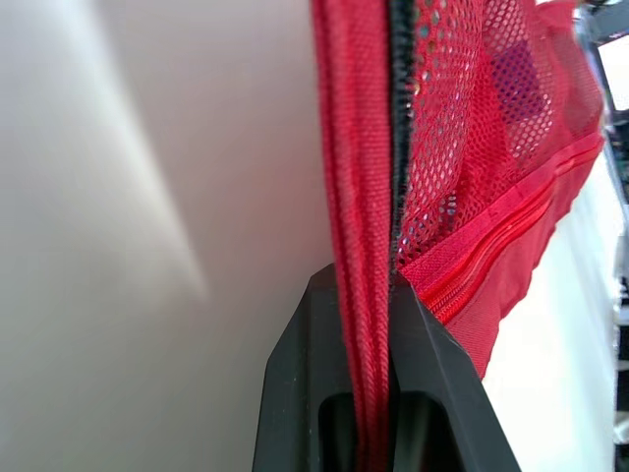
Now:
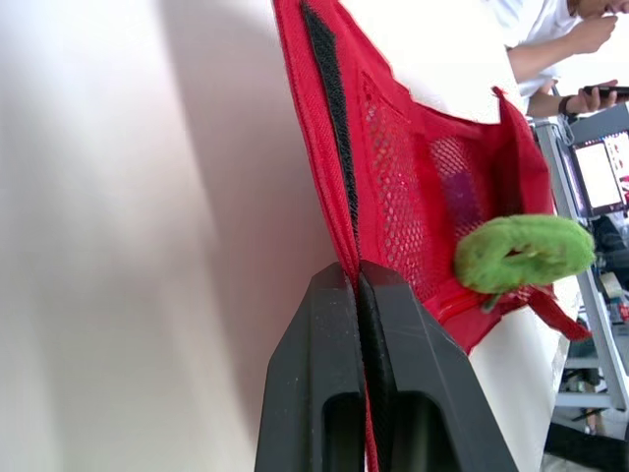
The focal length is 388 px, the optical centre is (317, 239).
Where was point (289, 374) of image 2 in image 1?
on the gripper
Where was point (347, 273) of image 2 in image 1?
on the gripper
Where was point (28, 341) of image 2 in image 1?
out of view
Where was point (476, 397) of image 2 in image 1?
on the gripper
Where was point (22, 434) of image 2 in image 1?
out of view
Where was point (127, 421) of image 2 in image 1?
out of view
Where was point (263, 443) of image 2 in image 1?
on the gripper
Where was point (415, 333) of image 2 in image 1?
on the gripper
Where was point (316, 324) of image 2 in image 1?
on the gripper
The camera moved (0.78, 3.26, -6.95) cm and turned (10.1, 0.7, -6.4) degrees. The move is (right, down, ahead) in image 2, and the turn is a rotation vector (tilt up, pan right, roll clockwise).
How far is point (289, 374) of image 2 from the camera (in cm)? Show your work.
Same point in image 1: it moves with the camera, so can't triangulate
Depth ≈ 6.1 cm
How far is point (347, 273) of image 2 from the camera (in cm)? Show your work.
Same point in image 1: it moves with the camera, so can't triangulate
Depth ≈ 8.4 cm
